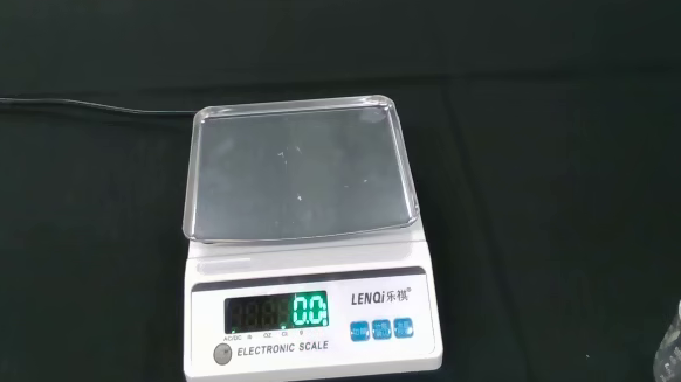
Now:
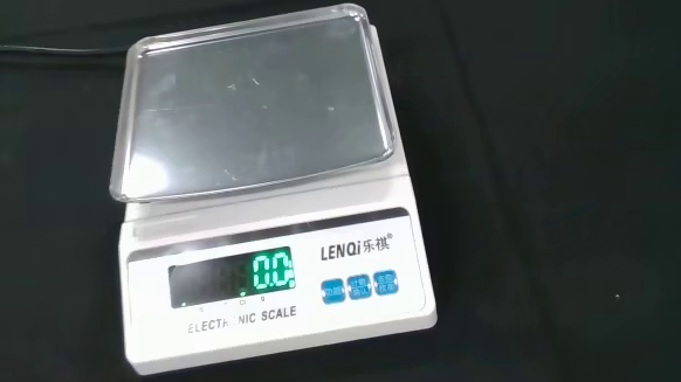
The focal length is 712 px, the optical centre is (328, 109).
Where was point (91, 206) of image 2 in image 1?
[147, 245]
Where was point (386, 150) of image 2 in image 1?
[410, 218]
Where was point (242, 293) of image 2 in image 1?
[283, 327]
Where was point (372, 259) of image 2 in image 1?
[393, 308]
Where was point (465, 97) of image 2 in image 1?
[467, 182]
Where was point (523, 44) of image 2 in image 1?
[516, 143]
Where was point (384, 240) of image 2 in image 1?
[404, 292]
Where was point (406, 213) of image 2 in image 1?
[423, 271]
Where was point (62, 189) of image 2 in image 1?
[121, 229]
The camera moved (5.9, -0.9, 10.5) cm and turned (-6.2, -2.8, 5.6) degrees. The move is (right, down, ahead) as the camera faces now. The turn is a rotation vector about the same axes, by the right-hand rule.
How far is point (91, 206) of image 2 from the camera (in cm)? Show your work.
Match in image 1: (147, 245)
Lens distortion: small
With the camera's turn undone = (147, 245) rotated by (6.2, 2.8, -5.6) degrees = (196, 180)
Parallax in x = 196 - 91 = 105 px
Pixels from centre = 196 - 328 = -132 px
Depth = (focal length × move right - pixels from centre × move ahead) / parallax = (712 × 5.9 - (-132) × 10.5) / 105 = (4200.8 - (-1386)) / 105 = 5586.8 / 105 = 53.2 cm
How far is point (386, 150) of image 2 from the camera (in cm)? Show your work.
Match in image 1: (410, 218)
Lens distortion: small
With the camera's turn undone = (410, 218) rotated by (6.2, 2.8, -5.6) degrees = (451, 131)
Parallax in x = 451 - 386 = 65 px
Pixels from centre = 451 - 328 = 123 px
Depth = (focal length × move right - pixels from centre × move ahead) / parallax = (712 × 5.9 - 123 × 10.5) / 65 = (4200.8 - 1291.5) / 65 = 2909.3 / 65 = 44.8 cm
